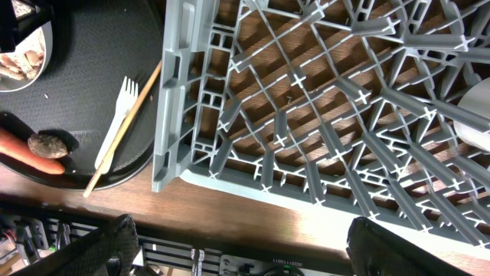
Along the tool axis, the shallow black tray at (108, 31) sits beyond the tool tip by 250 mm.
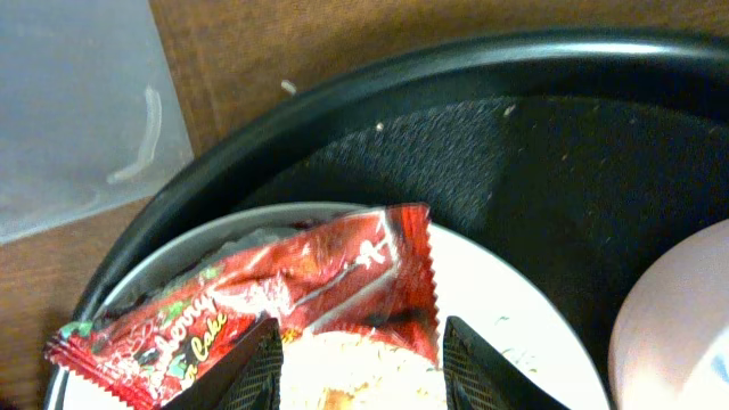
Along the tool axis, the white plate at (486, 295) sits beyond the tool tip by 31 mm.
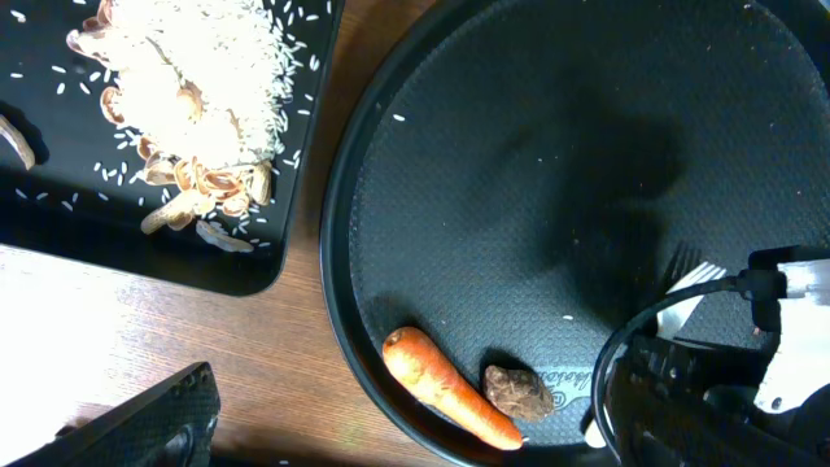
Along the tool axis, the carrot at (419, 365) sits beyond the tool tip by 126 mm.
